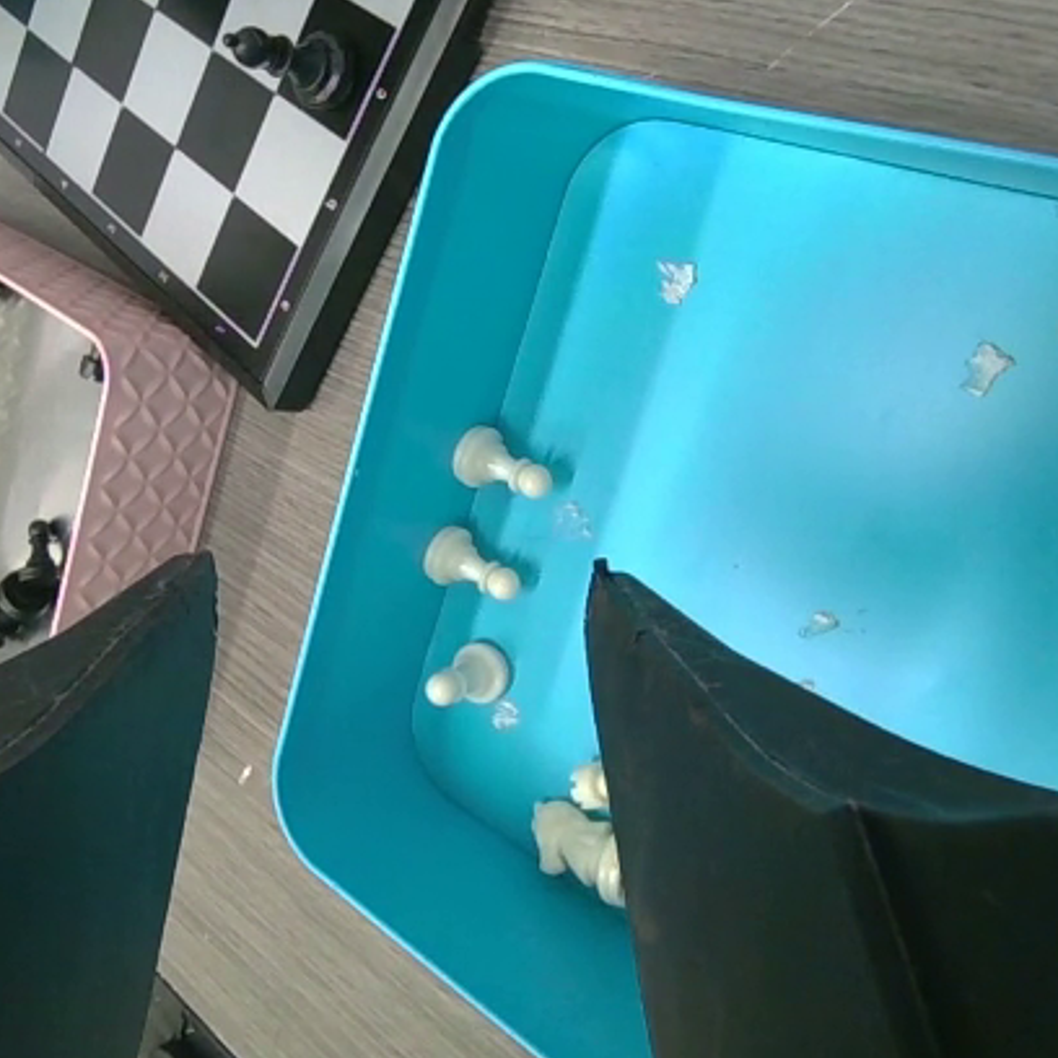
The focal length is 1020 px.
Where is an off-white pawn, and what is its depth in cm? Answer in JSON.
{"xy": [483, 462], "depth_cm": 25.2}
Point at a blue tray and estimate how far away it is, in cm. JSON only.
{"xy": [1002, 569], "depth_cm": 19.5}
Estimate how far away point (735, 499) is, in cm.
22.7
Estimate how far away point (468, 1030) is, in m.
0.282
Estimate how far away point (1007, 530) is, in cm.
19.5
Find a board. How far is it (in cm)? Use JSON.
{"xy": [247, 206], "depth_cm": 29.5}
